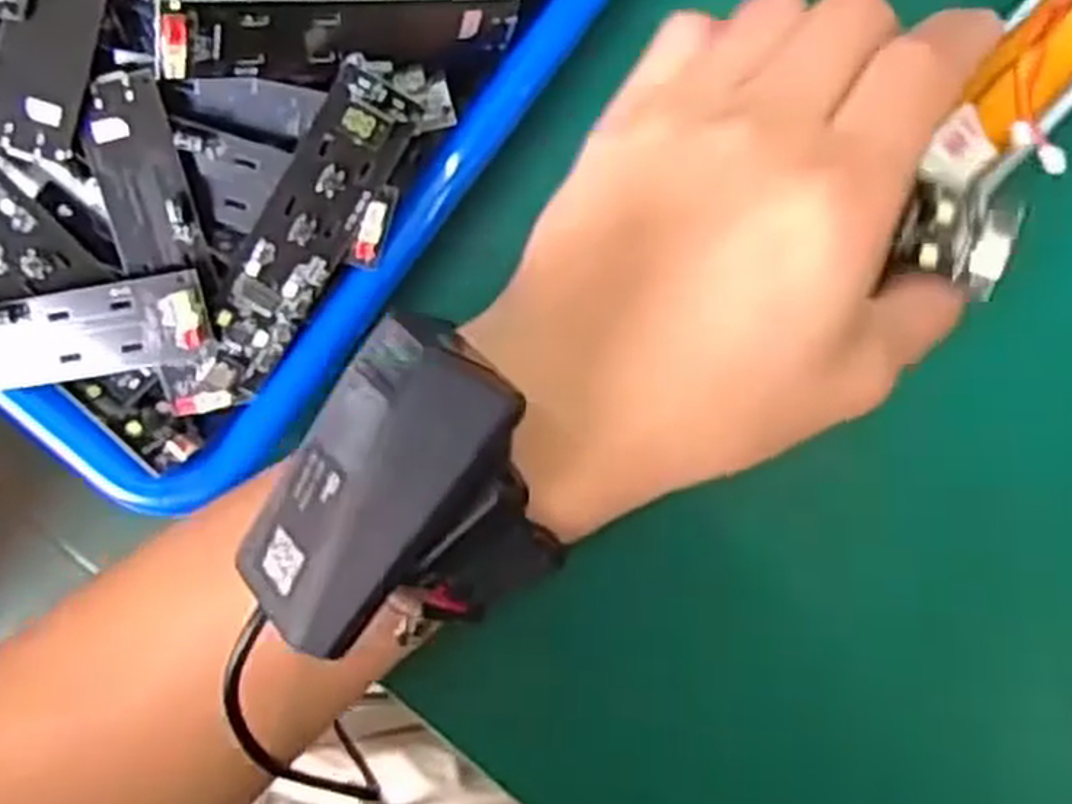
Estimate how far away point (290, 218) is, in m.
0.273
